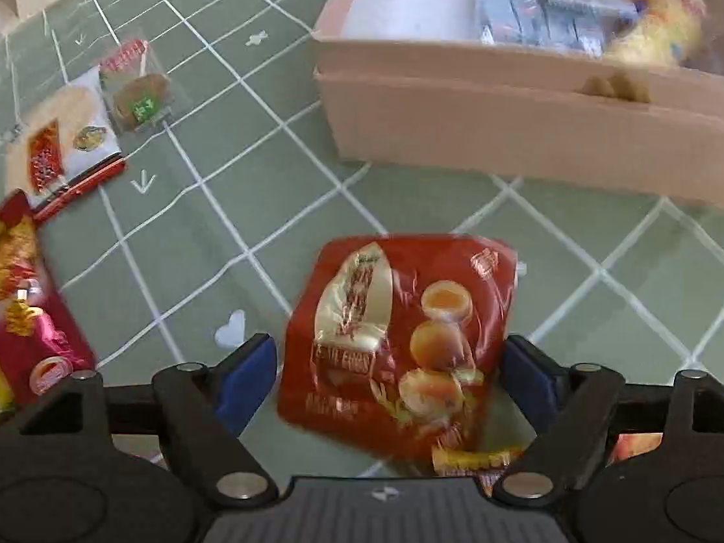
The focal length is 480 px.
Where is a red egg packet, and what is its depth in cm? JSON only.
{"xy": [399, 343], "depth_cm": 14.7}
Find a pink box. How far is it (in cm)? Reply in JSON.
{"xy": [567, 122], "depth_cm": 15.8}
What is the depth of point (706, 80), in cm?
12.6
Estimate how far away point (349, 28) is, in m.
0.172
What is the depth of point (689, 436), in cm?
6.0
